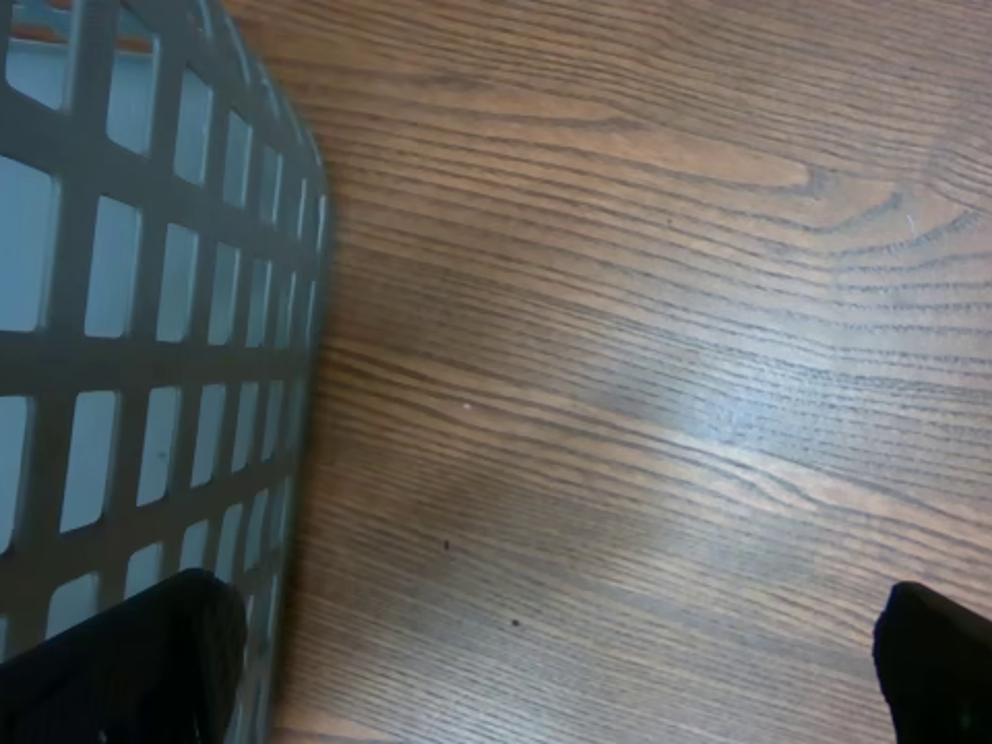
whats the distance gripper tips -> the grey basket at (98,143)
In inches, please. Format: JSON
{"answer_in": 4.5}
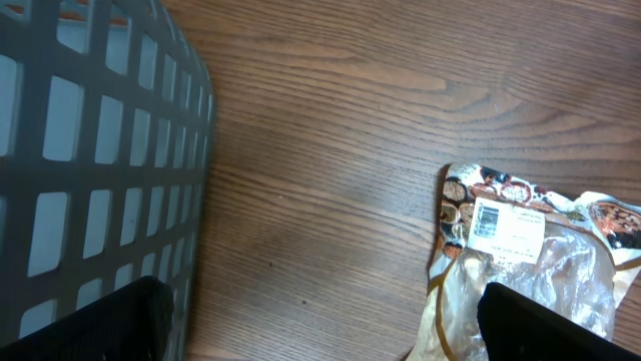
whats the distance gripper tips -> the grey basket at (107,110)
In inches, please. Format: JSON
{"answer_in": 4.5}
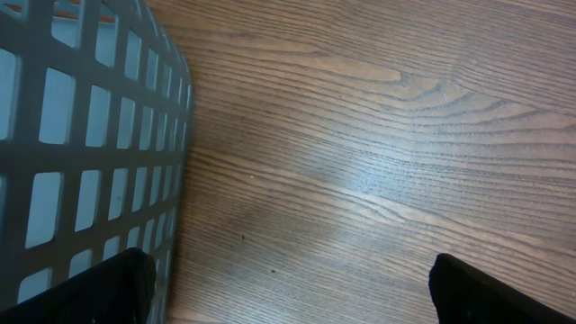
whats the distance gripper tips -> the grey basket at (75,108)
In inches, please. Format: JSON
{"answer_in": 4.0}
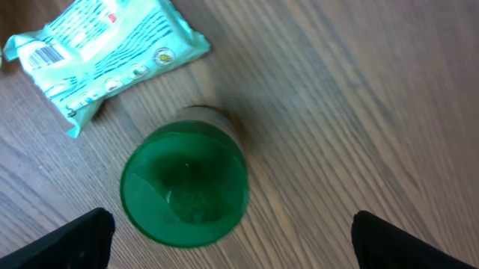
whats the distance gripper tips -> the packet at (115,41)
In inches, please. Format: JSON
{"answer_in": 5.6}
